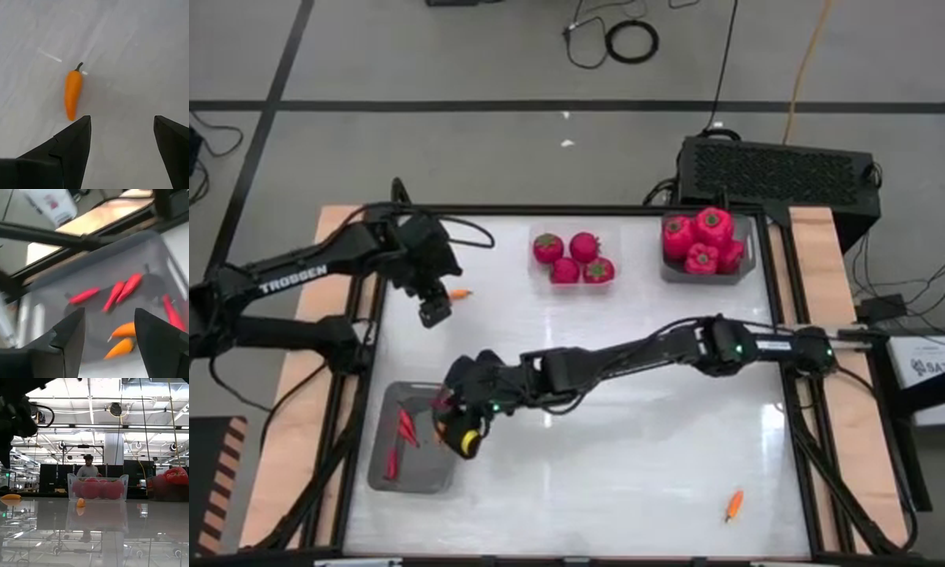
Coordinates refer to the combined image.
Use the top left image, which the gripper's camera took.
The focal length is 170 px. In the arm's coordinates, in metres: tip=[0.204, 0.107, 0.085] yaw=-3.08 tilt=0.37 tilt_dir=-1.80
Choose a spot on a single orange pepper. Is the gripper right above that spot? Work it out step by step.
Single orange pepper: at (72, 94)
Spot straight below the gripper: (109, 113)
Offset right in the image ≈ -0.040 m
Offset up in the image ≈ 0.021 m
Image right, in the arm's axes = (cos(yaw), sin(yaw)) = (cos(-3.08), sin(-3.08)) = (-0.998, -0.062)
Image up, in the arm's axes = (-sin(yaw), cos(yaw)) = (0.062, -0.998)
Move = offset right × image right + offset up × image up = -0.040 × (-0.998, -0.062) + 0.021 × (0.062, -0.998) = (0.041, -0.018) m
Goal = tip + move = (0.204, 0.107) + (0.041, -0.018) = (0.245, 0.089) m
Length of the move = √(0.041² + (-0.018)²) = 0.045 m
Lined up (within 0.02 m)? 0.045 ≥ 0.02, so no
